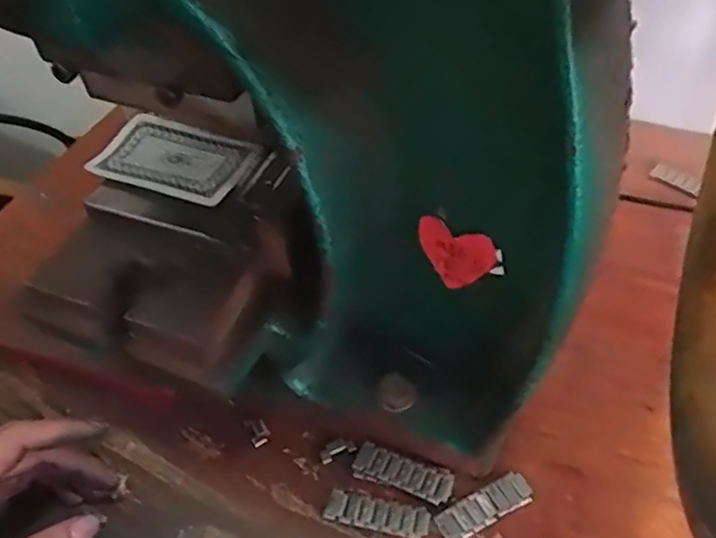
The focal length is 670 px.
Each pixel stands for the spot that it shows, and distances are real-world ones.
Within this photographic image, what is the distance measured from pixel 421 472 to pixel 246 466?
9.8 cm

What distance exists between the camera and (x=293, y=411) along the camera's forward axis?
390mm

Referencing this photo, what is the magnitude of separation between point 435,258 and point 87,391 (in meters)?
0.237

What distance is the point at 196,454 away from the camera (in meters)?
0.386

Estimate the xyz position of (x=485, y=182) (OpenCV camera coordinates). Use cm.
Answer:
(6.4, -4.3, 33.3)

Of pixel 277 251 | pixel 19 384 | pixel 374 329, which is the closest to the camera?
pixel 277 251

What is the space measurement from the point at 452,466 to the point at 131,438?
187mm

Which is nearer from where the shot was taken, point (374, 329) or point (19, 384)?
point (374, 329)

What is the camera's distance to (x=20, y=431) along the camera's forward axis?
1.050 ft

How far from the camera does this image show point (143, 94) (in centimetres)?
32.6

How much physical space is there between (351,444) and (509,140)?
186 millimetres

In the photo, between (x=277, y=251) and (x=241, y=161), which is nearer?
(x=277, y=251)

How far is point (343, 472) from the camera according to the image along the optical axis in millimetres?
370

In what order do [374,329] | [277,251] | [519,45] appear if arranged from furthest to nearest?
1. [374,329]
2. [277,251]
3. [519,45]

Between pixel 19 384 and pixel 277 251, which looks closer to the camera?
pixel 277 251

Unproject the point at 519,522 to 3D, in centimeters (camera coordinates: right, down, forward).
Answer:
(8.3, 13.1, 34.8)

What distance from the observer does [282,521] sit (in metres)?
0.355

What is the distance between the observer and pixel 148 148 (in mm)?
386

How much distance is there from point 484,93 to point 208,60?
12.6 cm

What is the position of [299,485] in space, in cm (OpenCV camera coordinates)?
(-3.2, 11.9, 36.9)

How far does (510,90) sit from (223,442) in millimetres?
248

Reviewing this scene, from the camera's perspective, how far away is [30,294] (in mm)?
343

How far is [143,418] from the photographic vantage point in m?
0.409
